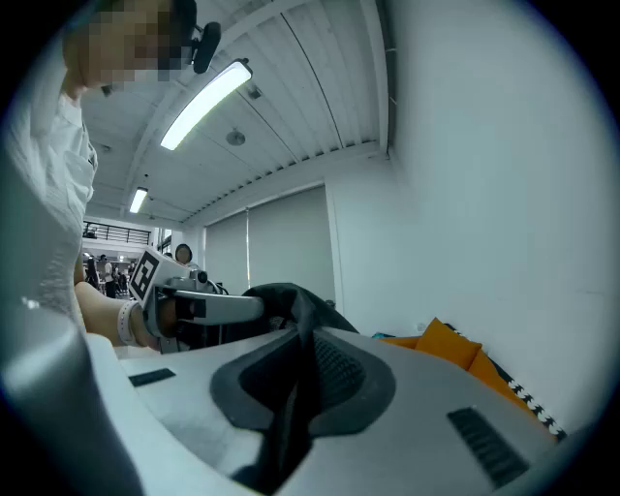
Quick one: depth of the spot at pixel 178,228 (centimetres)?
About 354.1 centimetres.
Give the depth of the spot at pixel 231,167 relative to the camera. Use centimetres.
About 200.6 centimetres.
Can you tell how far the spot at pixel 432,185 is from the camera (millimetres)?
About 909 millimetres.
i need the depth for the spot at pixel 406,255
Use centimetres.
About 154.2 centimetres.
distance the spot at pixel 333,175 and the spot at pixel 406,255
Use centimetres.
About 145.4 centimetres.
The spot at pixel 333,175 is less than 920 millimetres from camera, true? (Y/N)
N.
